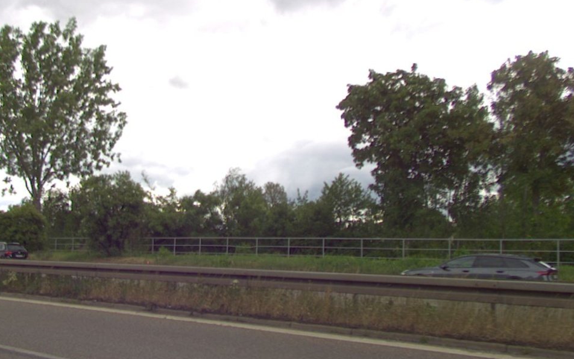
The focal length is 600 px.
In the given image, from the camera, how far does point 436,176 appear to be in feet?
132

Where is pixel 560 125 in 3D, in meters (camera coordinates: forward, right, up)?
(33.07, 13.08, 2.46)

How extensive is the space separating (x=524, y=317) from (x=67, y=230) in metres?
48.8

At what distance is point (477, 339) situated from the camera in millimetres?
8124

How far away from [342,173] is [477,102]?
893 centimetres

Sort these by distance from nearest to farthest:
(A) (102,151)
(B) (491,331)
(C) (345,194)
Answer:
(B) (491,331) → (C) (345,194) → (A) (102,151)

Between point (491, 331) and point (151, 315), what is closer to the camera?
point (491, 331)

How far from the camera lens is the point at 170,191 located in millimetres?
48333

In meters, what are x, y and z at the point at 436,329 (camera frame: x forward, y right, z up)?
(8.57, 1.97, -1.99)

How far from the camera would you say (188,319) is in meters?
9.73

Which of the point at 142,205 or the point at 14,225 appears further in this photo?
the point at 14,225

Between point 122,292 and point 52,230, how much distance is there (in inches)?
1666

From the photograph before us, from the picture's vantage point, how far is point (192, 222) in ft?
136

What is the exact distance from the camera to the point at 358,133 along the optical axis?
1343 inches

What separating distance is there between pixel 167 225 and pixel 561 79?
26.0 meters

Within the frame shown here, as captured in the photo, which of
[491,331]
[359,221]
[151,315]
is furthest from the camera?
[359,221]

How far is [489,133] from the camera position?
3313cm

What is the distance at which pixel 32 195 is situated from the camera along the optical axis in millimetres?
60197

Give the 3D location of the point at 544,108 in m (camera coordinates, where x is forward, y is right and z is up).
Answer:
(30.08, 11.24, 2.99)

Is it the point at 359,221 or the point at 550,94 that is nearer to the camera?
the point at 550,94

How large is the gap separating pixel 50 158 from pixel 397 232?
96.8 feet

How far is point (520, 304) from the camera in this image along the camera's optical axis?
341 inches

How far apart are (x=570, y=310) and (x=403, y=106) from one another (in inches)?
1031
